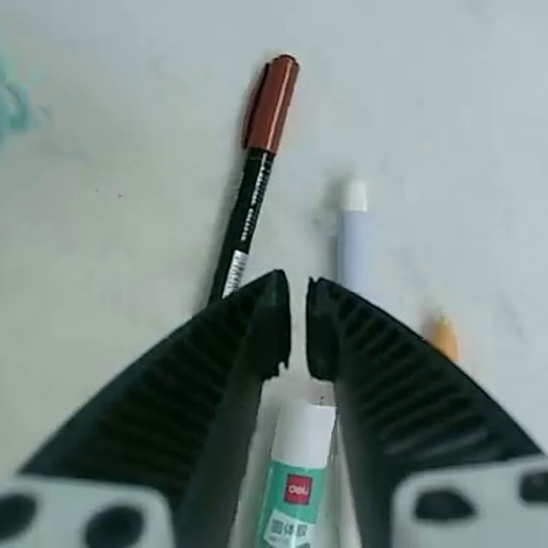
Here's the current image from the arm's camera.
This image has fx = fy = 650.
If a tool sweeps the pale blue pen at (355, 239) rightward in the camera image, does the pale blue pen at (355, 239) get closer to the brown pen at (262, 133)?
no
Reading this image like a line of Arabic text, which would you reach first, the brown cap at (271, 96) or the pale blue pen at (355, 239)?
the pale blue pen
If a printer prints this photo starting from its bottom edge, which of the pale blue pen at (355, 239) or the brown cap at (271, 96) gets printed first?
the pale blue pen
